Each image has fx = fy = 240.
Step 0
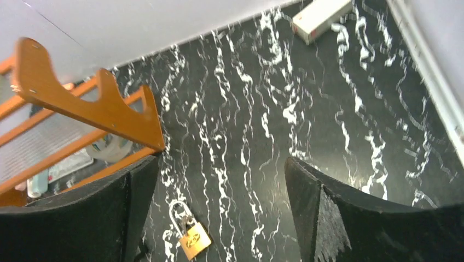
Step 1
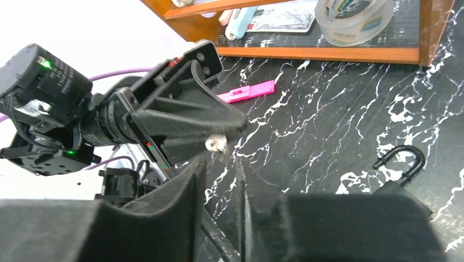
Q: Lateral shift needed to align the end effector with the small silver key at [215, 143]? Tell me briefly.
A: Best guess: 4 millimeters left.
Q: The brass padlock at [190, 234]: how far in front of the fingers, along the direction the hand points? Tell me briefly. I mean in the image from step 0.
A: Approximately 62 millimeters.
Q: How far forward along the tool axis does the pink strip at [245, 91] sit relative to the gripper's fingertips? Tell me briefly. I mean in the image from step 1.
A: 306 millimeters.
